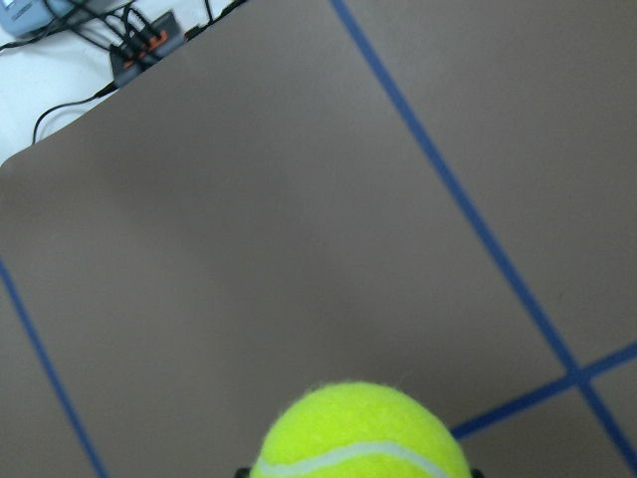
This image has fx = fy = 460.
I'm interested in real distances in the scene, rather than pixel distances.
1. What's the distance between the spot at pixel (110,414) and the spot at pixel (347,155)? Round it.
I'd say 12 inches.
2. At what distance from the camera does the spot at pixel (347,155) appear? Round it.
The depth is 14 inches.
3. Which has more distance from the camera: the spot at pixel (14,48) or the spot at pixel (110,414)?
The spot at pixel (14,48), by depth.
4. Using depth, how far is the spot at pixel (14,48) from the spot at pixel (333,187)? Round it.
Best guess: 17 inches.
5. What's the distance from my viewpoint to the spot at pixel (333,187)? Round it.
I'd say 14 inches.
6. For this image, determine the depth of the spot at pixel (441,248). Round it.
Estimated at 14 inches.
